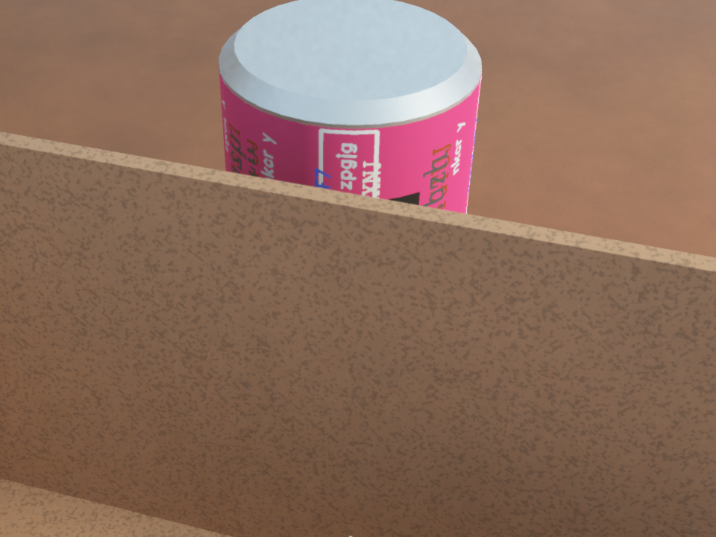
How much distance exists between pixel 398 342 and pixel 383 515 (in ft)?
0.195

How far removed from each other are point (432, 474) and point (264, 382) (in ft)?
0.150

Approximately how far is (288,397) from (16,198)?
0.076m

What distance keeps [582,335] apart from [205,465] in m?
0.110

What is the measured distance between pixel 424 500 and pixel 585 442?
0.153 feet

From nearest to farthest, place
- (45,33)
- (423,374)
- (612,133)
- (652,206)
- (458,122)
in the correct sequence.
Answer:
(423,374)
(458,122)
(652,206)
(612,133)
(45,33)

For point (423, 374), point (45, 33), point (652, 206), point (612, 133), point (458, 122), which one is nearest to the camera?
point (423, 374)

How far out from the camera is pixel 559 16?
0.560m

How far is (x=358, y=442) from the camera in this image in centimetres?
24.5

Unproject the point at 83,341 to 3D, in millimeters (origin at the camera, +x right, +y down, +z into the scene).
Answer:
(-67, 18, 250)

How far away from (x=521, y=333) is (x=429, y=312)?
1.9 centimetres

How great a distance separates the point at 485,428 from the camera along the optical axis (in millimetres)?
231

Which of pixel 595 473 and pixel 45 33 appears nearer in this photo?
pixel 595 473

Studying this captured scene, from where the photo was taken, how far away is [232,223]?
21.5 cm

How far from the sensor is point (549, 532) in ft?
0.806

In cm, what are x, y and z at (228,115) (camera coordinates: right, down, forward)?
(-3.2, -3.8, 25.2)

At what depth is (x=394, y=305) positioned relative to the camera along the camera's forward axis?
0.216 m

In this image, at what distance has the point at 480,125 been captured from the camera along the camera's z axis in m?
0.466

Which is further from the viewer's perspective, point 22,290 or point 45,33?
point 45,33

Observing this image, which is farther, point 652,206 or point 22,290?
point 652,206

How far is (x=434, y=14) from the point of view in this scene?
0.270m

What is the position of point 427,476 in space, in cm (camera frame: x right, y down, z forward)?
(1.7, 5.0, 24.6)

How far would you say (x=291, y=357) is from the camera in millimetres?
234
